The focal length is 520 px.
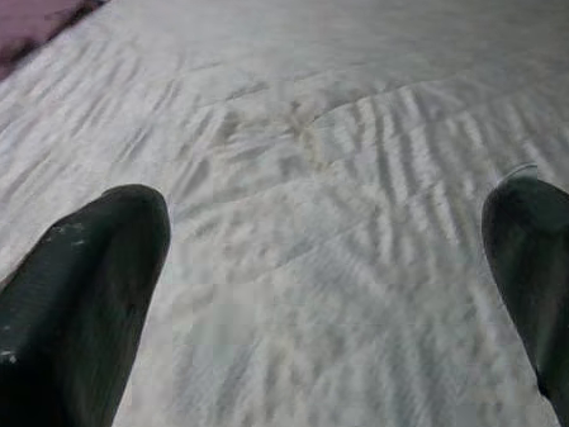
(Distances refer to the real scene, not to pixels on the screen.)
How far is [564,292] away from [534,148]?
2.082 feet

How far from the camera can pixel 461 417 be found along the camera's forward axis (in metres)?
0.342

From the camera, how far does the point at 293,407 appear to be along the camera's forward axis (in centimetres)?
33.9

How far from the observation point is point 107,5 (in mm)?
906

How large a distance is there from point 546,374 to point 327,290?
0.340m

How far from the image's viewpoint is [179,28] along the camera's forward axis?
2.786 ft

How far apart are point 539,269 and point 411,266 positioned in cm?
37.7

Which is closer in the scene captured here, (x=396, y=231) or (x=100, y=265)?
(x=100, y=265)

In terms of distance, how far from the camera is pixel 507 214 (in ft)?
0.298

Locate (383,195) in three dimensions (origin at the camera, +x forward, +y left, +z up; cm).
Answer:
(52.8, -10.1, 1.8)

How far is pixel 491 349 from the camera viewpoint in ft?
1.263

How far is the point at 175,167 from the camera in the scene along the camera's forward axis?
1.762 ft

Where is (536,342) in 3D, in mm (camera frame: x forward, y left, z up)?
(83, -40, -21)

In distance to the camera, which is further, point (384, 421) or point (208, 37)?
point (208, 37)

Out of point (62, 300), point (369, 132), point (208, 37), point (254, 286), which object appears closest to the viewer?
point (62, 300)

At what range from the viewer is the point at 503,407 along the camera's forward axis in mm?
349

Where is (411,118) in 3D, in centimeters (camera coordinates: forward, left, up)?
(67.2, -16.7, 12.5)

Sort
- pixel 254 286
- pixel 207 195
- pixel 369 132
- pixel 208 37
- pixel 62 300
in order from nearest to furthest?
1. pixel 62 300
2. pixel 254 286
3. pixel 207 195
4. pixel 369 132
5. pixel 208 37

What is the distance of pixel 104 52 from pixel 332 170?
0.417 m

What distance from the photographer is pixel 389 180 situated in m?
0.550

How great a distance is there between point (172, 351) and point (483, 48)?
2.646 feet

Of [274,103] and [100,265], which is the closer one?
[100,265]

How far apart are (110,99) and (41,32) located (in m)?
0.227
